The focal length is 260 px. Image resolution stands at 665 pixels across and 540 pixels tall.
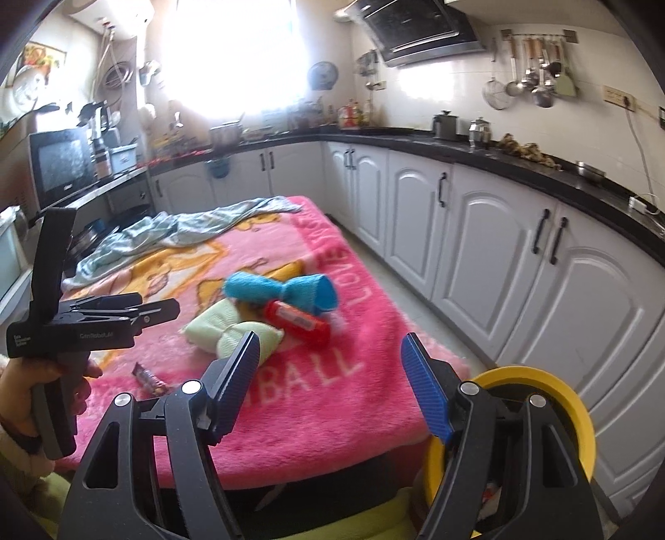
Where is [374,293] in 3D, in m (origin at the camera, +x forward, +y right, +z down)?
(0.384, 0.067, 0.031)

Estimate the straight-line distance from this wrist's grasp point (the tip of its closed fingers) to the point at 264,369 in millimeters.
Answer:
186

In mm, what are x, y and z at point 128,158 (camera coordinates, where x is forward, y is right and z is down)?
(1075, -1236, -701)

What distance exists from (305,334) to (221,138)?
170.7cm

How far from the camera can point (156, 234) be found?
23.10 inches

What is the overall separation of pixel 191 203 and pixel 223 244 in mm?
1277

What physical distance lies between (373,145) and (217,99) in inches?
60.54

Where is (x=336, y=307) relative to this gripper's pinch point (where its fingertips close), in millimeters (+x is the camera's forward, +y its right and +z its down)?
(207, 7, 9)

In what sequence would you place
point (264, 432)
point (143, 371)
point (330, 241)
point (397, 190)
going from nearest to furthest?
1. point (264, 432)
2. point (143, 371)
3. point (330, 241)
4. point (397, 190)

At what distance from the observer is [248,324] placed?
29.1cm

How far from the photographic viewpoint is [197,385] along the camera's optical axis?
0.074 meters

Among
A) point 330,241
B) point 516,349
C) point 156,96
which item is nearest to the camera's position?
point 330,241

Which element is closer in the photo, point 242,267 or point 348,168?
point 242,267

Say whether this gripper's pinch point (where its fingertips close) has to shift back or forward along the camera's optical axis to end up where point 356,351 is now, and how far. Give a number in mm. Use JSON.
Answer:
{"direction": "forward", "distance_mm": 162}

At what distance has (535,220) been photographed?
495mm

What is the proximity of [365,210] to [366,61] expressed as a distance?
154.2cm

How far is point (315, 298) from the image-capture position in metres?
0.323

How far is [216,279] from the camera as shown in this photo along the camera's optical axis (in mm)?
444

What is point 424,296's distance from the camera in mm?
1167

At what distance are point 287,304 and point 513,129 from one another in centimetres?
130.0

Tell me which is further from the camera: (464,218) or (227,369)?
(464,218)

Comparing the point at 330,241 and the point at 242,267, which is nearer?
the point at 242,267

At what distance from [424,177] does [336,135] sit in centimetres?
81.1

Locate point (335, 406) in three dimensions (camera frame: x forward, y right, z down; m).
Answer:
(0.234, 0.005, 0.136)

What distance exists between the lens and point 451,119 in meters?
1.105

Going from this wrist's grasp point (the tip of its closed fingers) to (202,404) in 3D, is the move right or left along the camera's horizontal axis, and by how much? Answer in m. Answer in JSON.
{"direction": "left", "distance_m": 0.044}

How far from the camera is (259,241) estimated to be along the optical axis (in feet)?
1.864
